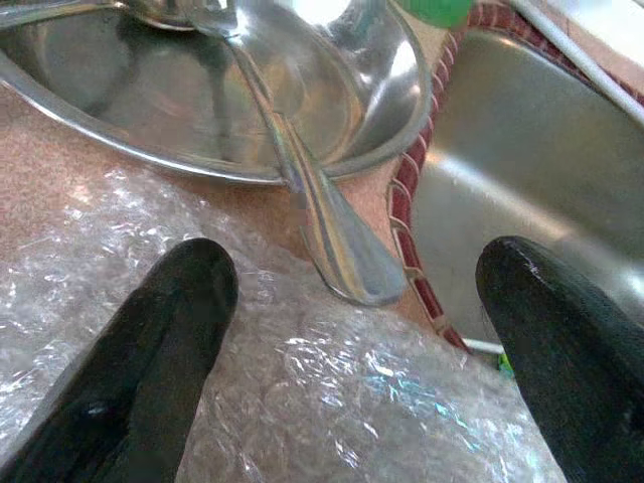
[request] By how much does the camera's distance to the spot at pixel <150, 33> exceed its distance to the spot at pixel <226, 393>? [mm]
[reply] roughly 63 millimetres
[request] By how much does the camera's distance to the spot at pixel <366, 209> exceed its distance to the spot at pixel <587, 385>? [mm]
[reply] roughly 95 millimetres
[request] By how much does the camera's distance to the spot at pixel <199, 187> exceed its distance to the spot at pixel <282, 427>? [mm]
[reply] roughly 26 millimetres
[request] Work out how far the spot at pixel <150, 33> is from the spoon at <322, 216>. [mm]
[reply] roughly 117 millimetres
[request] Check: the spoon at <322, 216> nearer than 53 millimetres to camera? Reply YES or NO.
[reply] NO
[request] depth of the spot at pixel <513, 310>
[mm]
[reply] roughly 86 millimetres
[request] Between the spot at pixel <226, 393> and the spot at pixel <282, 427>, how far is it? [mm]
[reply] roughly 15 millimetres
